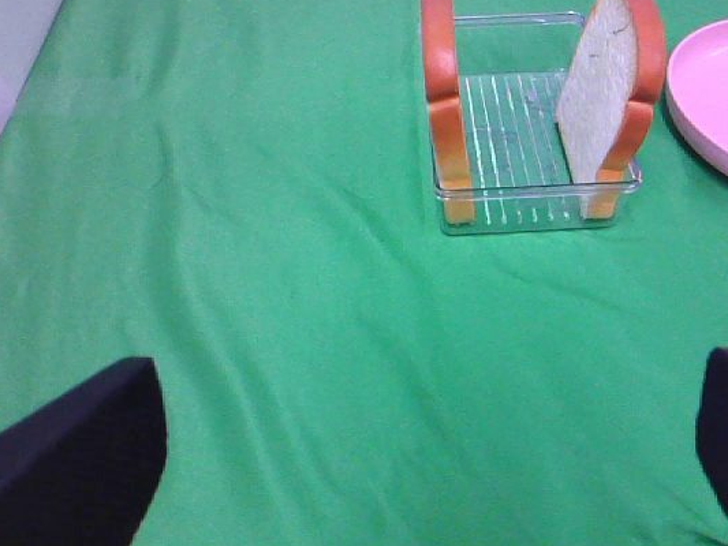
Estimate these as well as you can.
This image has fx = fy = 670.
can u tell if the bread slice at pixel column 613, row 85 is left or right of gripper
right
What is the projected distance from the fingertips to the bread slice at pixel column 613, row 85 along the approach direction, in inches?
roughly 12.5 inches
